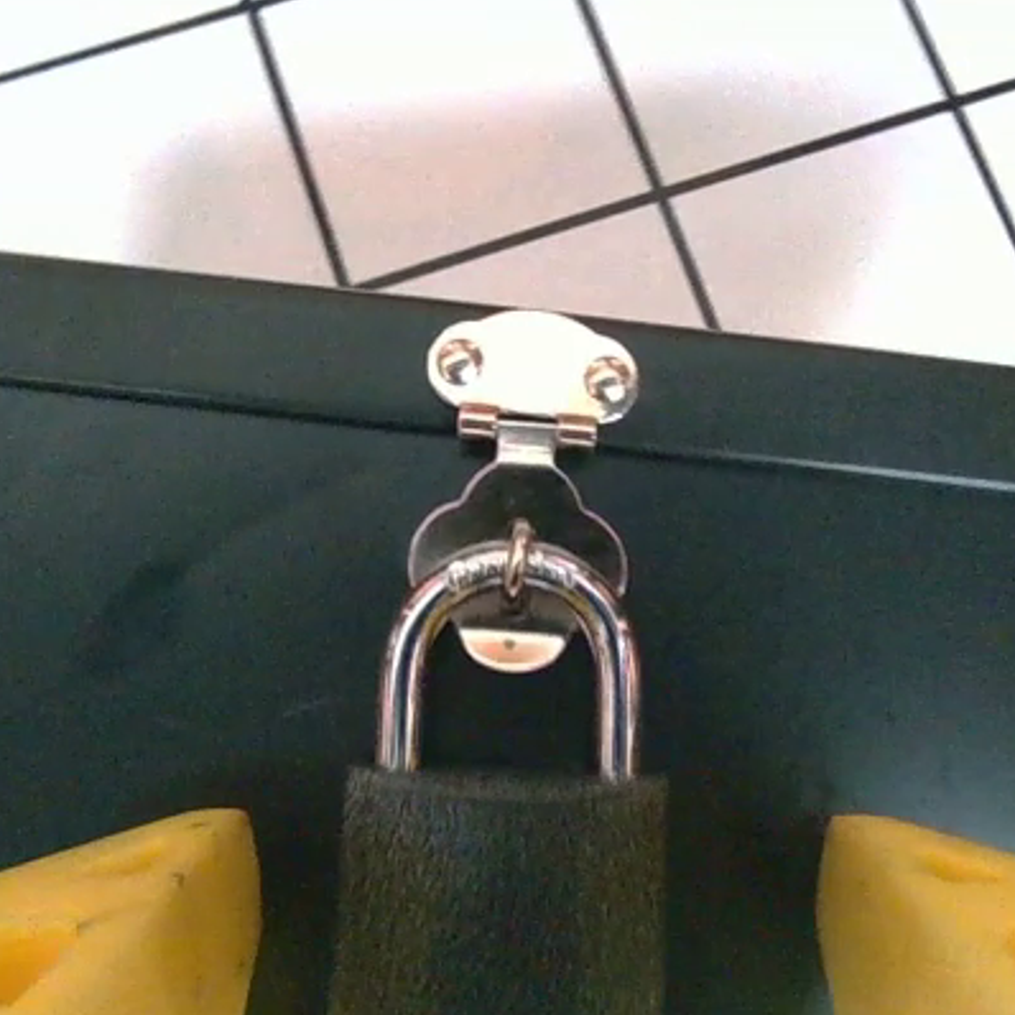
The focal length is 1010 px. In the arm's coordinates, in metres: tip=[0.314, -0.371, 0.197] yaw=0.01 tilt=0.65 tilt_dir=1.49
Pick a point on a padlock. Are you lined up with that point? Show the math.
Padlock: at (498, 898)
Spot straight below the gripper: (538, 862)
Offset right in the picture ≈ -0.004 m
Offset up in the picture ≈ -0.001 m
Picture right, in the arm's axes = (cos(yaw), sin(yaw)) = (cos(0.01), sin(0.01)) = (1.000, 0.010)
Picture up, in the arm's axes = (-sin(yaw), cos(yaw)) = (-0.010, 1.000)
Move = offset right × picture right + offset up × picture up = -0.004 × (1.000, 0.010) + (-0.001) × (-0.010, 1.000) = (-0.004, -0.001) m
Target = tip + move = (0.314, -0.371) + (-0.004, -0.001) = (0.310, -0.372) m
Distance to move = √((-0.004)² + (-0.001)²) = 0.004 m
Lined up (within 0.02 m)? 0.004 < 0.02, so yes
